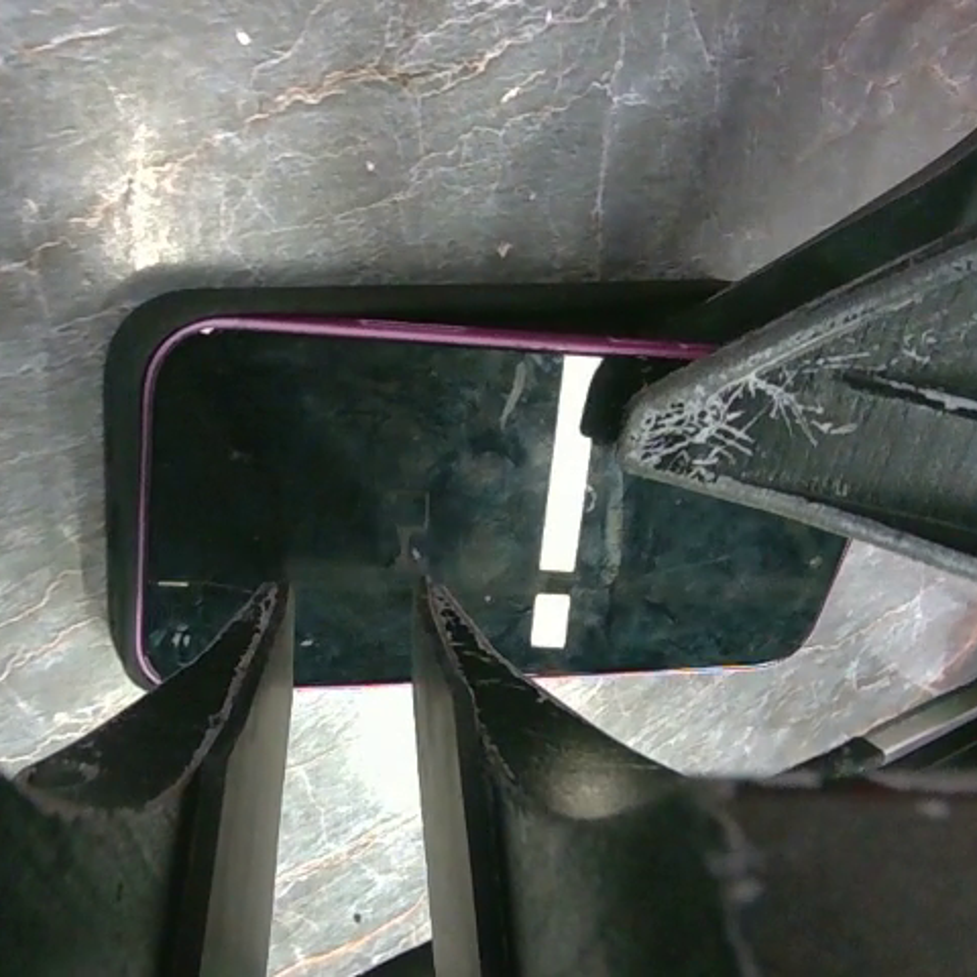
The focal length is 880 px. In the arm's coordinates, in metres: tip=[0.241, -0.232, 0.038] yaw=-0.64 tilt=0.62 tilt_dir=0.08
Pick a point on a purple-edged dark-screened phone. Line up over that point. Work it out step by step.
Purple-edged dark-screened phone: pixel (369, 456)
Where the gripper would land: (327, 574)
Gap right in the picture ~ 0.008 m
Gap up in the picture ~ 0.021 m
Picture right, in the arm's axes = (cos(yaw), sin(yaw)) = (cos(-0.64), sin(-0.64)) = (0.802, -0.597)
Picture up, in the arm's axes = (-sin(yaw), cos(yaw)) = (0.597, 0.802)
Move = gap right * picture right + gap up * picture up = 0.008 * (0.802, -0.597) + 0.021 * (0.597, 0.802) = (0.019, 0.012) m
New position = tip + move = (0.241, -0.232) + (0.019, 0.012) = (0.260, -0.220) m
Distance to move = sqrt(0.019**2 + 0.012**2) = 0.022 m
Lined up to begin with (within 0.02 m)? 0.022 >= 0.02, so no
